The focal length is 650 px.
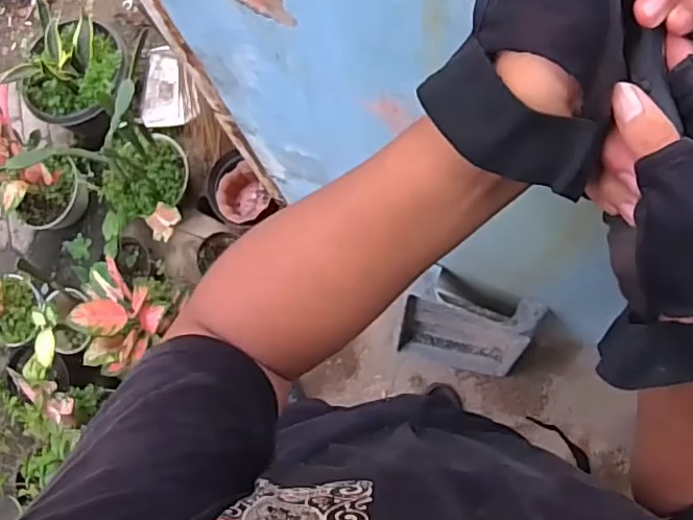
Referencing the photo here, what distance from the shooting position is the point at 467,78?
256mm

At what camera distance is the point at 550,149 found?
258mm

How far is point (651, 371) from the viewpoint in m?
0.29

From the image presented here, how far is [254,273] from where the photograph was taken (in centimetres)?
35.6

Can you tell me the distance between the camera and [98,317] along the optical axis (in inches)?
56.81

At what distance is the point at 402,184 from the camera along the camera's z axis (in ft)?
0.96
